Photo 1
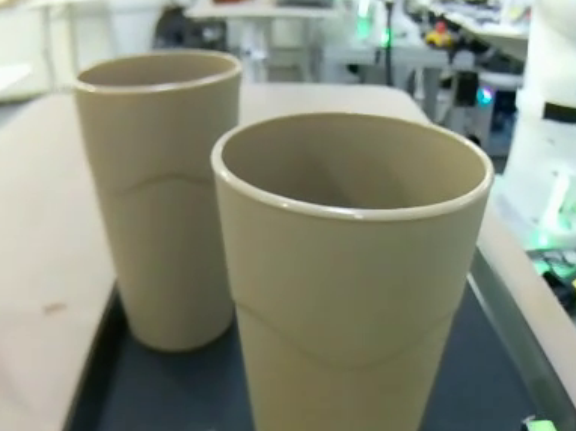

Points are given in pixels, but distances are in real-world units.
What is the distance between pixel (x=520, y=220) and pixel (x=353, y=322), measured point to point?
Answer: 674 millimetres
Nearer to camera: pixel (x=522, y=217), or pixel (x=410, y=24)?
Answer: pixel (x=522, y=217)
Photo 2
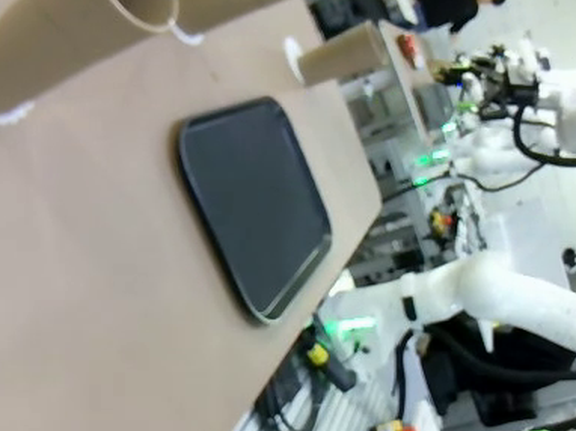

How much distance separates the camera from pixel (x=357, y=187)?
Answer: 1141 millimetres
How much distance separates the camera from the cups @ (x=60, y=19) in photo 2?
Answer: 306 millimetres
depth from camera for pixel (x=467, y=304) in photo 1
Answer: 352 millimetres
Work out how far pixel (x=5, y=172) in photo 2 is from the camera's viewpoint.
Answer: 379 millimetres
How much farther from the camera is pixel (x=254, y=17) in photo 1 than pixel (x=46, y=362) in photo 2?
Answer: 1445 millimetres
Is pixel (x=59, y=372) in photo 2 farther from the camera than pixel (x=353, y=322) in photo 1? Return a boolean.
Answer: true
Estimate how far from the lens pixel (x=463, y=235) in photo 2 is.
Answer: 2672 millimetres
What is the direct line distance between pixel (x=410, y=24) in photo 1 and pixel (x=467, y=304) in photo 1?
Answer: 1966 millimetres
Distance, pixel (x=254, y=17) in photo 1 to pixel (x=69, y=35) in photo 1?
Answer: 2253 millimetres
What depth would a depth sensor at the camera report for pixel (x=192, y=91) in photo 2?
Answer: 663 millimetres
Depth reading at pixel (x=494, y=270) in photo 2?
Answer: 1018 millimetres
